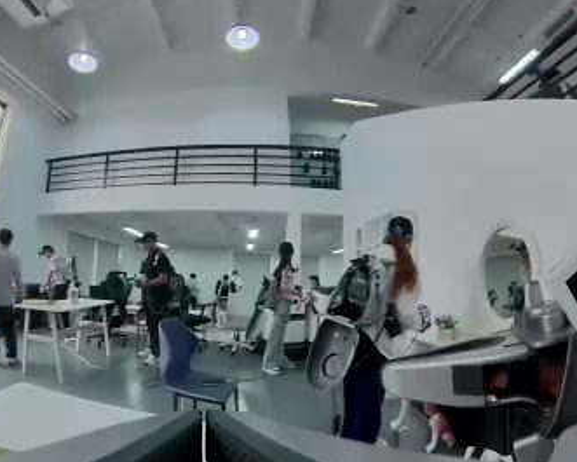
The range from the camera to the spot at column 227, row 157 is 5.4 metres.
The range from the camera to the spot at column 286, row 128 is 5.8 metres.
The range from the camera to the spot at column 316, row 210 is 5.3 metres.
